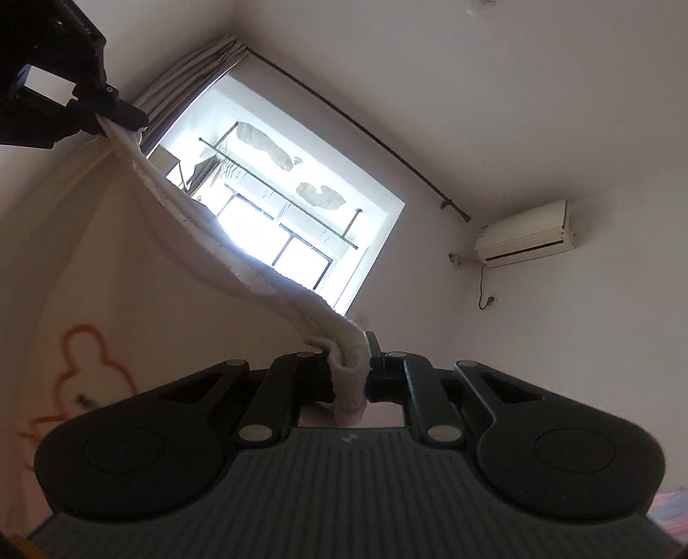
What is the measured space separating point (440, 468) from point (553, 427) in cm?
2.8

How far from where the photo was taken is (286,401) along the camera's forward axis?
0.239 ft

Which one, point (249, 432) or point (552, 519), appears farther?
point (249, 432)

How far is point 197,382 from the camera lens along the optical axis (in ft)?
0.258

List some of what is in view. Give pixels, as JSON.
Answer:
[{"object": "long rod", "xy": [356, 125]}, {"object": "grey curtain", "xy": [188, 81]}, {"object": "big window", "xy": [297, 214]}]

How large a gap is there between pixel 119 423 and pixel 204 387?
0.029m

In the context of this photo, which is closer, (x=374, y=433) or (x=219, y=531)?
(x=219, y=531)

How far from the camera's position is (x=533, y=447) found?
0.050m

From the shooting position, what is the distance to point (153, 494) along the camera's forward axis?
38 mm

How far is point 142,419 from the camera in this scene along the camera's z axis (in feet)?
0.181

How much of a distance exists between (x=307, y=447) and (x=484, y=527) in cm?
3.6

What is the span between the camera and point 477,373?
8.7 centimetres

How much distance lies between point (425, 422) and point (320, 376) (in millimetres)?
46

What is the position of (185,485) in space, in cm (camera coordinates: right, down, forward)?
(-2.9, 3.6, 4.2)

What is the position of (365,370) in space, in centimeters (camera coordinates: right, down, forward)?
(0.5, 3.1, 10.8)

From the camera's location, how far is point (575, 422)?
2.10 inches

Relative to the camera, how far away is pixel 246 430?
0.200 feet

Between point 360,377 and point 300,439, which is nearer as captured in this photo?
point 300,439
